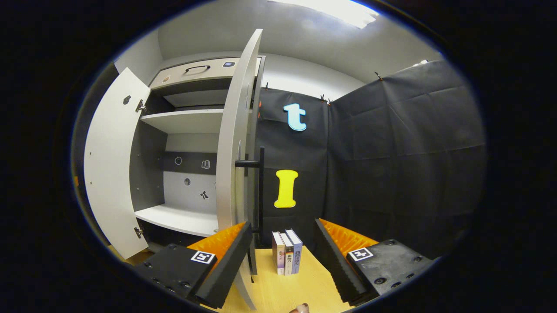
<question>what depth is the spot at (333,155) at
Round it. Tell me briefly.</question>
<answer>Roughly 105 centimetres.</answer>
<question>I need the actual distance from the spot at (295,189) to the spot at (333,155), not the on-screen one. Round it. Tell me briefly.</question>
<answer>It comes to 43 centimetres.</answer>
<question>the depth at the spot at (346,100)? Round it. Tell me briefly.</question>
<answer>Roughly 97 centimetres.</answer>
<question>Given the spot at (313,194) and the spot at (197,200), return the one farther from the camera. Tell me briefly.</question>
<answer>The farther one is the spot at (313,194).</answer>
<question>Checking: how far is the spot at (295,189) from my camera right now? Round it. Tell me briefly.</question>
<answer>I'd estimate 101 centimetres.</answer>
<question>Compared with the spot at (302,61), is the spot at (306,214) farther from the camera? True or false?</question>
<answer>false</answer>
<question>need distance the spot at (197,200) to the spot at (306,214)
Round it. Tell me briefly.</question>
<answer>79 centimetres</answer>
<question>How far do you reckon the spot at (313,194) is from the spot at (302,61)? Round it. Tell me briefly.</question>
<answer>About 199 centimetres apart.</answer>
